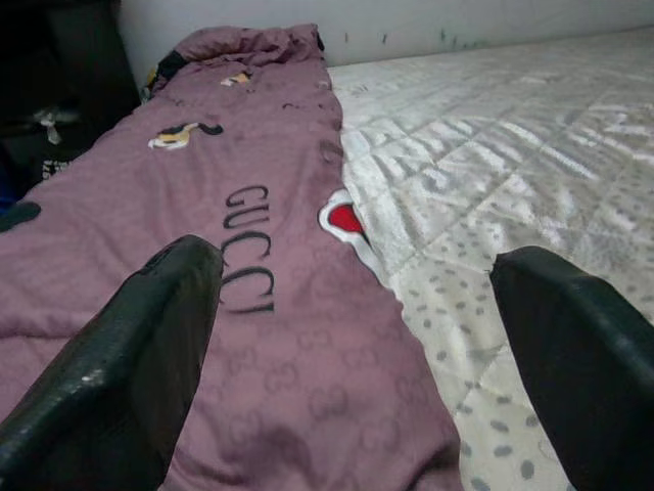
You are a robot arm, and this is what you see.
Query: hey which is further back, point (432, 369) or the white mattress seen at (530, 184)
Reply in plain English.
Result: I think the white mattress seen at (530, 184).
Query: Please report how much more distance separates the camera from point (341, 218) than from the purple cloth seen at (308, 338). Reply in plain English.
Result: 120 millimetres behind.
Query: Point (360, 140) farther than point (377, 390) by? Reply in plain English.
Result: 442 millimetres more distance.
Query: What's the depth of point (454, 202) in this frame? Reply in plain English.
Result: Close to 429 millimetres.
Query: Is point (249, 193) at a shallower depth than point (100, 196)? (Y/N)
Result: Y
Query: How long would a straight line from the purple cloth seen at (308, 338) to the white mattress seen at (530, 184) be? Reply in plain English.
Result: About 335 millimetres apart.
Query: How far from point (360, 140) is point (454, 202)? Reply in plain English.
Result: Looks like 243 millimetres.
